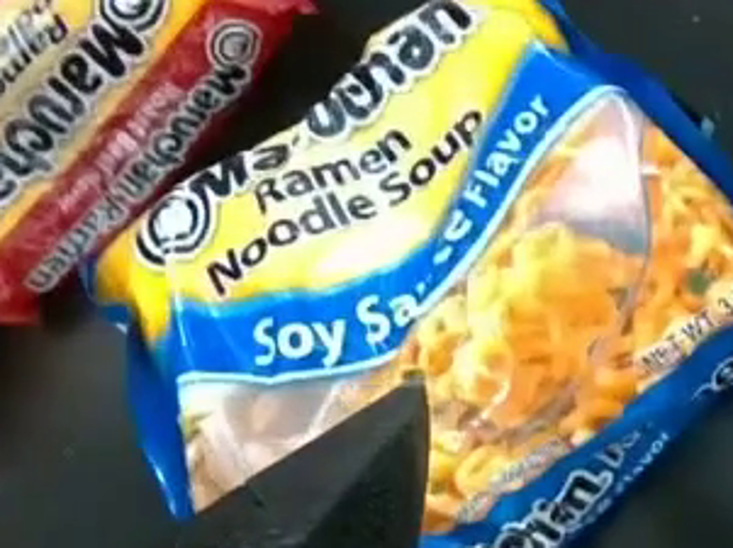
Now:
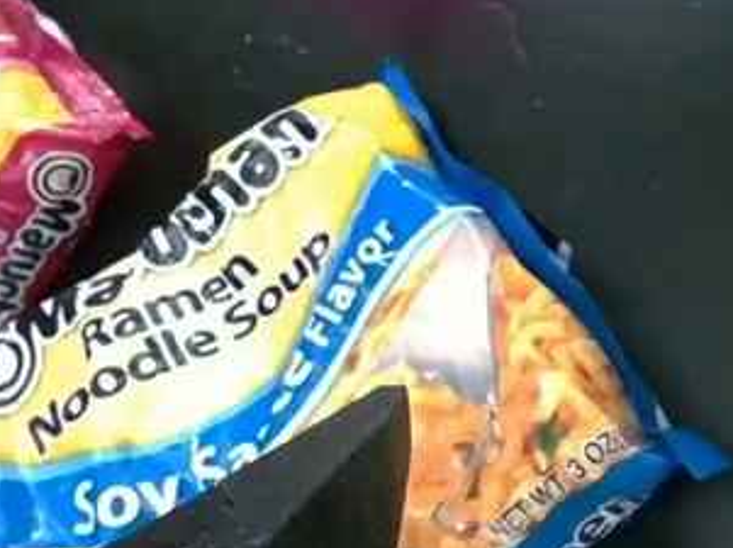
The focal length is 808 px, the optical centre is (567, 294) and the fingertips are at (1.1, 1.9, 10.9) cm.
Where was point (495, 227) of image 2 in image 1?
[643, 104]
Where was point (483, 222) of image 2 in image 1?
[631, 100]
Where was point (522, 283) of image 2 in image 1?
[669, 153]
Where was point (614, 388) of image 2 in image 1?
out of view
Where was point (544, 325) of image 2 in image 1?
[691, 189]
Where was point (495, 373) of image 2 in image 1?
[648, 227]
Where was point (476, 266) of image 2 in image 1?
[626, 137]
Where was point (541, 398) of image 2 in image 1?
[693, 247]
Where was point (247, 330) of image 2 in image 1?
[401, 197]
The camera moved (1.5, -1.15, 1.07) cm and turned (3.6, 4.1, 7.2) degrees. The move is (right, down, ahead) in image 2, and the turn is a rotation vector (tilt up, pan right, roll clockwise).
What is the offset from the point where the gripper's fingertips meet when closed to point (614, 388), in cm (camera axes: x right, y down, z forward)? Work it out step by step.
Match in image 1: out of view, so can't triangulate
Depth by eye ≈ 13.5 cm
Right of the camera = (x - centre x) · depth / focal length = (614 - 567) · 13.5 / 808 = 0.8 cm
Down from the camera = (y - centre y) · depth / focal length = (388 - 294) · 13.5 / 808 = 1.6 cm
From the fingertips = (right, down, depth) - fingertips = (0.8, 1.6, 13.5) - (1.1, 1.9, 10.9) = (-0.3, -0.3, 2.6) cm
Would closing now pinch that exact spot? no
